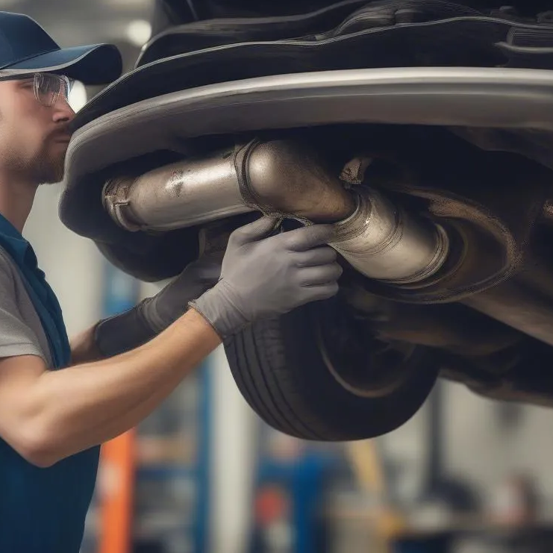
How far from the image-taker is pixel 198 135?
0.68 m

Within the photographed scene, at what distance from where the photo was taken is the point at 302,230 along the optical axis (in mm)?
748

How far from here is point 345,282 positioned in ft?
2.94

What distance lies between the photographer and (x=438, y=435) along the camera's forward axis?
2.95 metres

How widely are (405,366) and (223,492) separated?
1.73 m

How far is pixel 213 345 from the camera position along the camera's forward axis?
80 cm

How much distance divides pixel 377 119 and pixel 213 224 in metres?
0.28

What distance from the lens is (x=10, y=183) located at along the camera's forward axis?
3.13 ft

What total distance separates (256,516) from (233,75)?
2.36 m

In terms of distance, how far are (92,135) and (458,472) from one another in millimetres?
2414

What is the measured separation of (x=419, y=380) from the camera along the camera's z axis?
1.25 metres

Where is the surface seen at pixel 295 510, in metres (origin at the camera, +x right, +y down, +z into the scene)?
(0.06, 0.73, 2.66)

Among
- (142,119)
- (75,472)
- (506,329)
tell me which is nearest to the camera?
(142,119)

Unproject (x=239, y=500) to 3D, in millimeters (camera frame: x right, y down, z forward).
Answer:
(-123, 737, 2804)

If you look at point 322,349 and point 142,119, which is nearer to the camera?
point 142,119

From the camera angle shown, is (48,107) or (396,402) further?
(396,402)

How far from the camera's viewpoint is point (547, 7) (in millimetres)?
673

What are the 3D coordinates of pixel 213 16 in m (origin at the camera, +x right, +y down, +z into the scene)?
(-0.05, -0.23, 0.75)

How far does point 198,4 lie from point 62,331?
1.30ft

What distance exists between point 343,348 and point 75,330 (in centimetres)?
199

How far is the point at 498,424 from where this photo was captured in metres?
2.95

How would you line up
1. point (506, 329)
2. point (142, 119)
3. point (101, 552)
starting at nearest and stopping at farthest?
point (142, 119) → point (506, 329) → point (101, 552)
